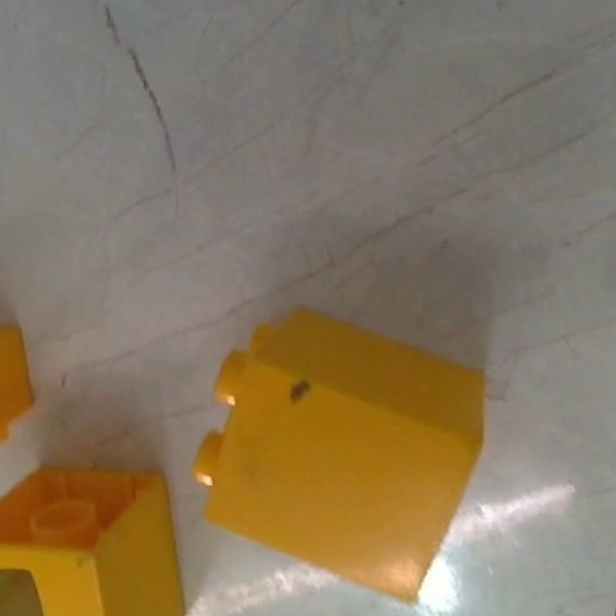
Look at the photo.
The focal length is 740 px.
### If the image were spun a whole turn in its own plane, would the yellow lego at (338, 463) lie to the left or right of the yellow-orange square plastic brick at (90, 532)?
right

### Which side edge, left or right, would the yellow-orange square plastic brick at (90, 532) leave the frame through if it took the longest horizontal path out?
right

